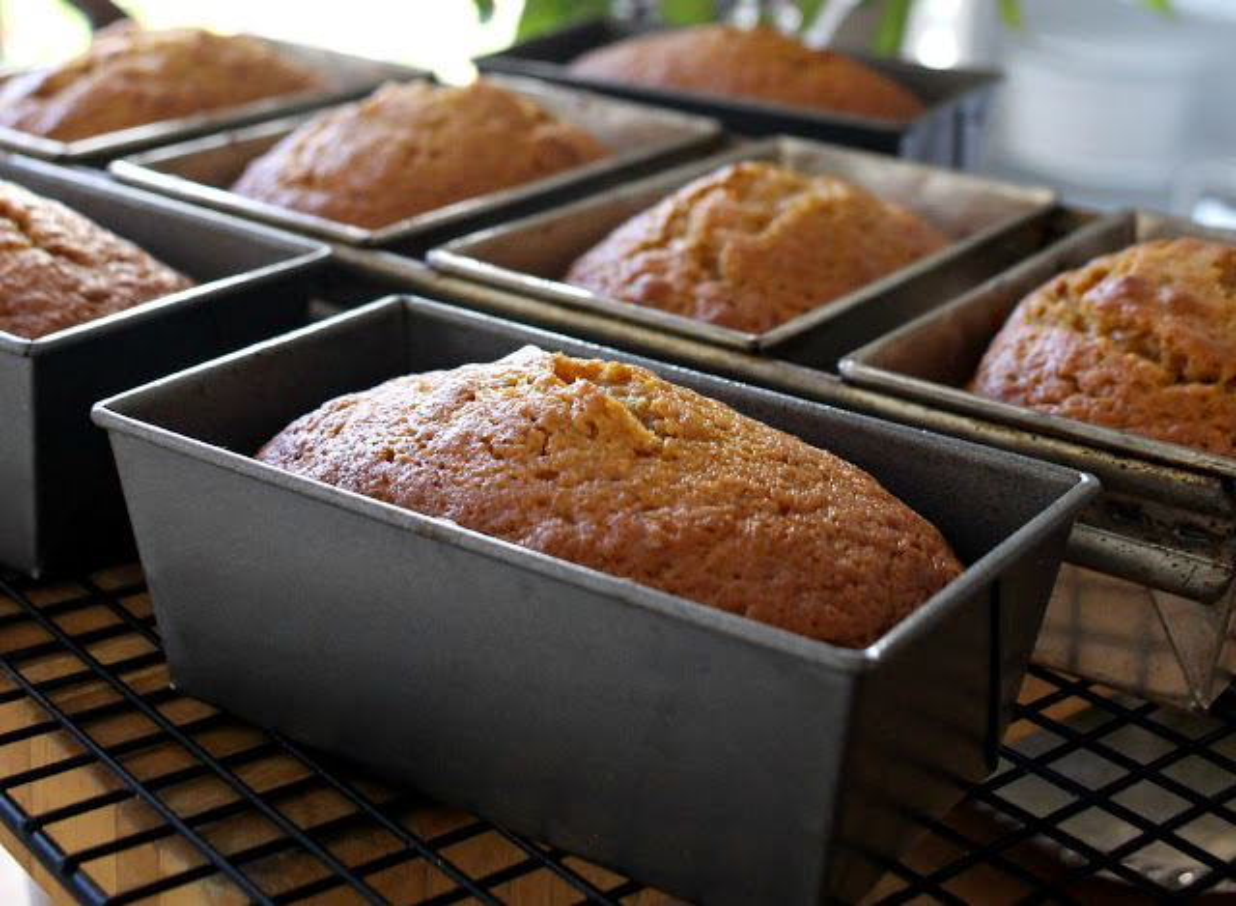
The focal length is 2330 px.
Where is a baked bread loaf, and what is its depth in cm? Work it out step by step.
Position in the image: (634, 485)
Edges: (304, 416), (958, 572)
Apparent span = √((958 - 304)² + (572 - 416)²) = 672 px
Real span ≈ 13.9 cm
Distance from the camera = focal length · real span / apparent span = 2330 · 13.9 / 672 = 48.2 cm
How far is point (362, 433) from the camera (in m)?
0.502
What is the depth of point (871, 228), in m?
0.648
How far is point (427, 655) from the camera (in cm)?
46.4
